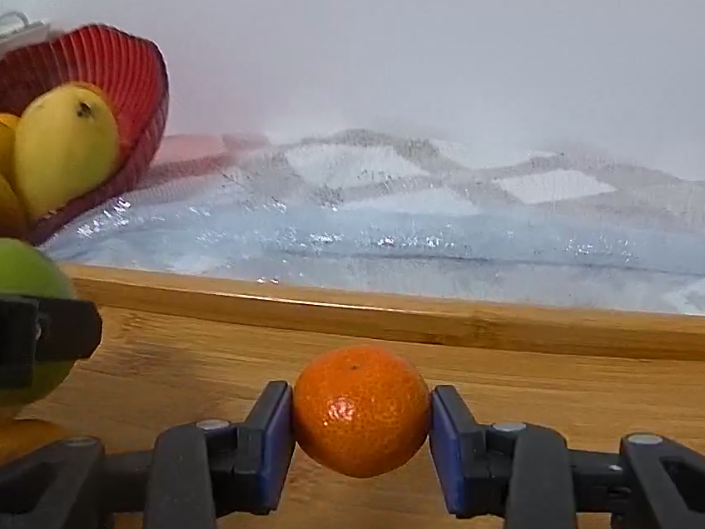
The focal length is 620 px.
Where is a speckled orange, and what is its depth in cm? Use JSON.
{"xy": [358, 401], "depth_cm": 13.0}
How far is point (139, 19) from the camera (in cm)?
57.4
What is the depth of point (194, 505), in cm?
7.2
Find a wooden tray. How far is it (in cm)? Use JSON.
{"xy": [186, 348], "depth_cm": 26.1}
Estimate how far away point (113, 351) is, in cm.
26.0
